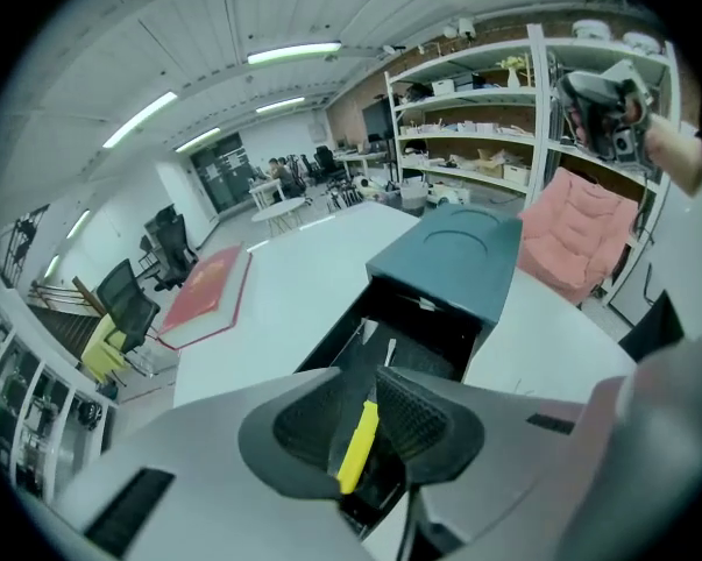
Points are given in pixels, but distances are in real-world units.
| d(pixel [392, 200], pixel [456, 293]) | 9 feet |
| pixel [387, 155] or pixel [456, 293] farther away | Pixel [387, 155] |
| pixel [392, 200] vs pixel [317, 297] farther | Pixel [392, 200] |
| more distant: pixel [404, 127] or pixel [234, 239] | Pixel [234, 239] |
